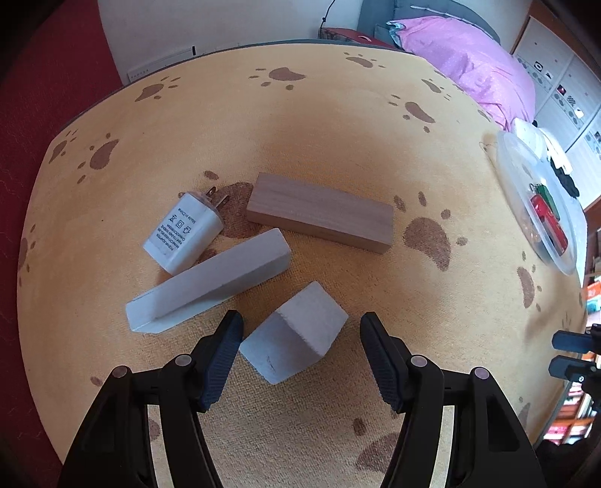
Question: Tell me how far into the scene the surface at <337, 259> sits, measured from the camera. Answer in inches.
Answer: 5.5 in or so.

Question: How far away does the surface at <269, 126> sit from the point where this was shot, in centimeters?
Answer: Somewhere near 17.5 cm.

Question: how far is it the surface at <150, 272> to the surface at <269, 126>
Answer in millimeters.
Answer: About 147 mm, straight-line.

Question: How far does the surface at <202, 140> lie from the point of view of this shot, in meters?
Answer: Maybe 0.164 m.

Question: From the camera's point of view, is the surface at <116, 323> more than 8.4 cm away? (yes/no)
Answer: yes

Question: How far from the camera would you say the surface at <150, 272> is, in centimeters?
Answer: Its depth is about 12.5 cm.

